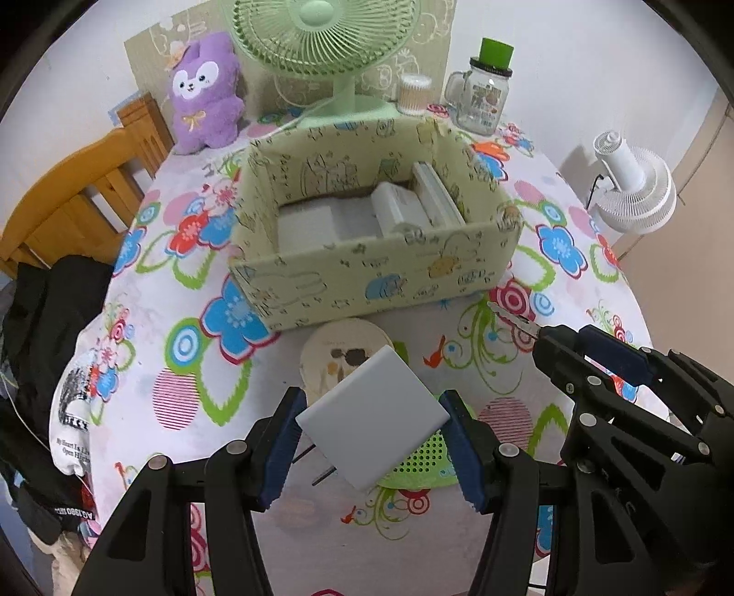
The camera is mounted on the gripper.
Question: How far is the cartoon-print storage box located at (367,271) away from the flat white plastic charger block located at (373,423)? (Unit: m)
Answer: 0.101 meters

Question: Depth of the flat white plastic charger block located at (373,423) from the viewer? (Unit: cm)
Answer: 9.5 centimeters

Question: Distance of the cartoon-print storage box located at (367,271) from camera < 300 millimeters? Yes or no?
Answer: yes

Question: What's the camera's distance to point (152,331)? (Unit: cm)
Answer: 22.8 centimeters

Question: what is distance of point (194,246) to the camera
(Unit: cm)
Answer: 27.2 centimeters

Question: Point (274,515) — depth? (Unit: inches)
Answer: 6.7 inches

